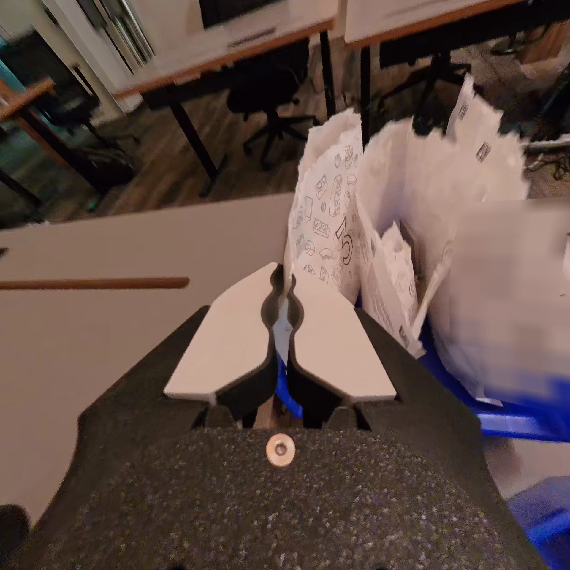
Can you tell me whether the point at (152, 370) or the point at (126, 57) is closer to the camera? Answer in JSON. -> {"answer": "point at (152, 370)"}
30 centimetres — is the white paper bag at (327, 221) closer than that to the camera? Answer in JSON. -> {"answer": true}
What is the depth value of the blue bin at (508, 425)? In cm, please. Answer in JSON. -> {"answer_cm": 18.1}
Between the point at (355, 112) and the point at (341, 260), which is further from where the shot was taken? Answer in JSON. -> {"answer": "point at (355, 112)"}
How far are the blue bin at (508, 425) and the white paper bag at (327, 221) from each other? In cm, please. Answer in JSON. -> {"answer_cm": 20.6}
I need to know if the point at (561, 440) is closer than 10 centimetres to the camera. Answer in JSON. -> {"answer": false}
